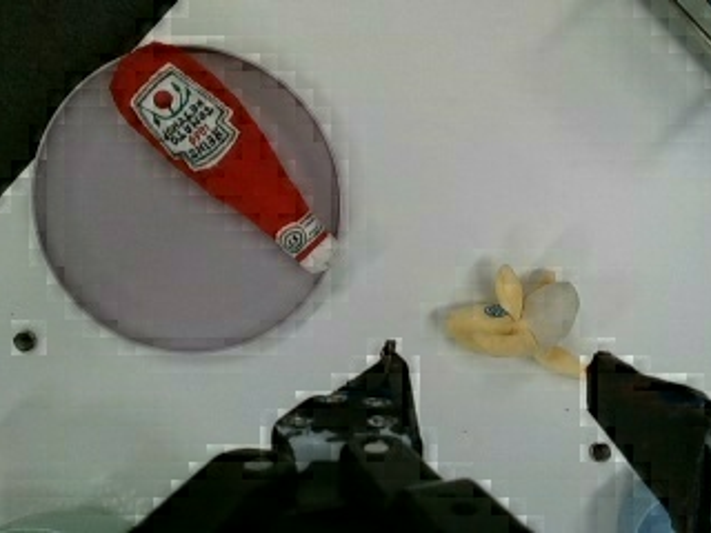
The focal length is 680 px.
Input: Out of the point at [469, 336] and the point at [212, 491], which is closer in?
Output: the point at [212, 491]
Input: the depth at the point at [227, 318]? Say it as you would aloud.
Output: fifty-four centimetres
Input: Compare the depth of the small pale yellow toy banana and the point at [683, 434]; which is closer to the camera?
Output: the point at [683, 434]
